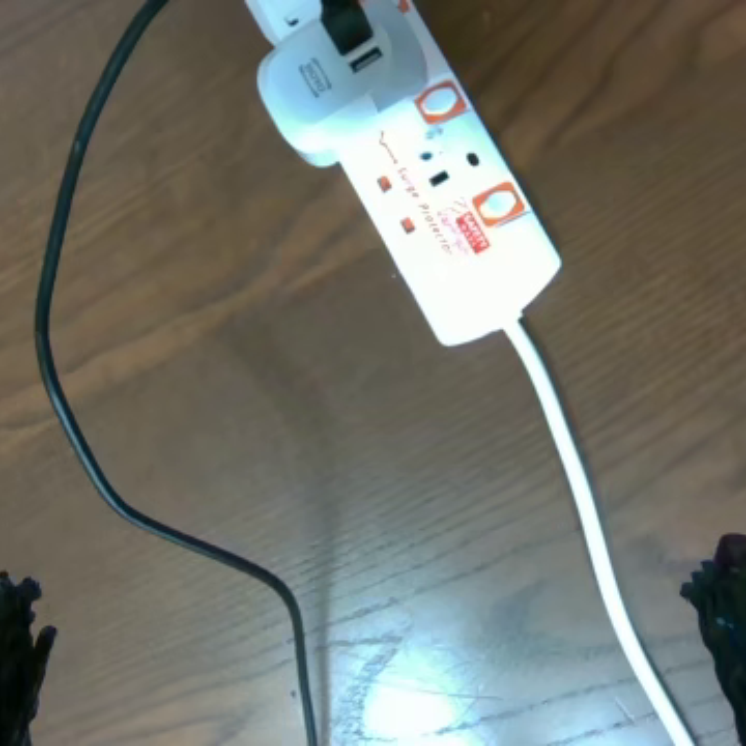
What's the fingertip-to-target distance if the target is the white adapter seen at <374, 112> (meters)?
around 0.229 m
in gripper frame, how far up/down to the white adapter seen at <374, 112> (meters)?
up 0.053 m
